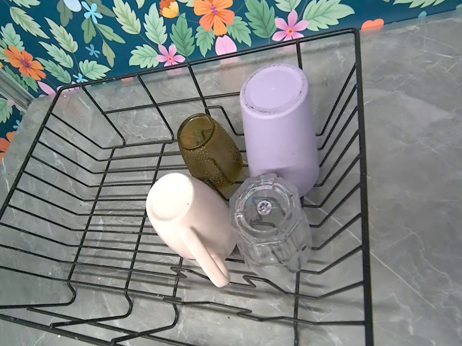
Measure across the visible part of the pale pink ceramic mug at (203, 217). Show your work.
Physical size ≈ 7.2 cm
Opposite edges: (175, 252), (221, 197)
Size in pixels = √((221 − 175)² + (252 − 197)²) = 72 px
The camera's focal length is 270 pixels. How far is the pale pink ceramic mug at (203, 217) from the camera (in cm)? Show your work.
Depth = focal length × physical size ÷ size in pixels = 270 × 7.2 ÷ 72 = 27.0 cm
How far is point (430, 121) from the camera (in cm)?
33.6
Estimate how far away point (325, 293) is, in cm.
30.2
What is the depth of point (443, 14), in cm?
40.2
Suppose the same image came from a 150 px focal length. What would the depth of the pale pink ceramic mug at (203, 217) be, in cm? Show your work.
Depth = focal length × physical size ÷ size in pixels = 150 × 7.2 ÷ 72 = 15.0 cm
